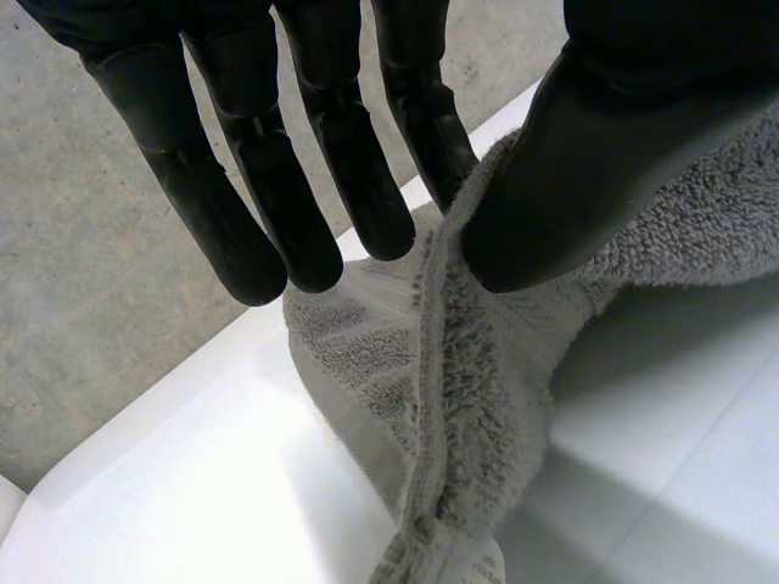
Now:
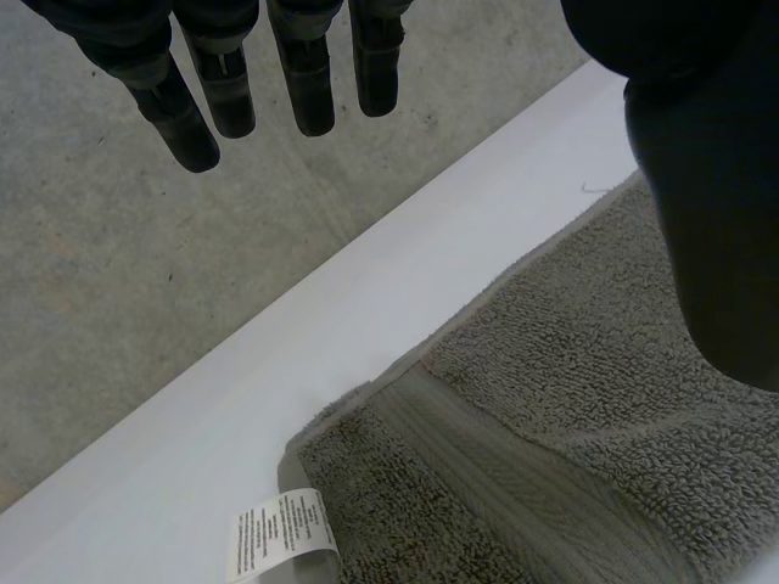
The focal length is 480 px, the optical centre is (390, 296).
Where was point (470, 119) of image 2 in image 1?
[510, 70]
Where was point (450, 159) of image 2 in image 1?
[491, 111]
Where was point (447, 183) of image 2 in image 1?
[489, 130]
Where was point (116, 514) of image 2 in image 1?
[189, 426]
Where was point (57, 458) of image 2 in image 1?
[126, 395]
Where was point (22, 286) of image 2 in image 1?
[91, 232]
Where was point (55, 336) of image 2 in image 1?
[121, 280]
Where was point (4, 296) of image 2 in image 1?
[76, 241]
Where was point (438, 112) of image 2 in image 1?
[478, 63]
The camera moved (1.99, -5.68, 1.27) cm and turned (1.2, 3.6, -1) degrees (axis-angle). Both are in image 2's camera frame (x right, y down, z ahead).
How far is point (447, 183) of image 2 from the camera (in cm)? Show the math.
Match in image 1: (489, 130)
Lens distortion: small
Corrected for the turn = (489, 130) rotated by (-1.2, -3.6, 1) degrees = (460, 144)
Shift in y = 144 − 183 = -39 px
Pixels from centre = 144 − 296 = -152 px
Depth = (focal length × move down − pixels from centre × move ahead) / shift = (480 × (-5.68) − (-152) × 1.27) / (-39) = (-2726.4 − (-193.04)) / (-39) = -2533.36 / (-39) = 65.0 cm
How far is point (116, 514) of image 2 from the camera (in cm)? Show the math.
Match in image 1: (189, 426)
Lens distortion: small
Corrected for the turn = (189, 426) rotated by (-1.2, -3.6, 1) degrees = (149, 437)
Shift in y = 437 − 514 = -77 px
Pixels from centre = 437 − 296 = 141 px
Depth = (focal length × move down − pixels from centre × move ahead) / shift = (480 × (-5.68) − 141 × 1.27) / (-77) = (-2726.4 − 179.07) / (-77) = -2905.47 / (-77) = 37.7 cm
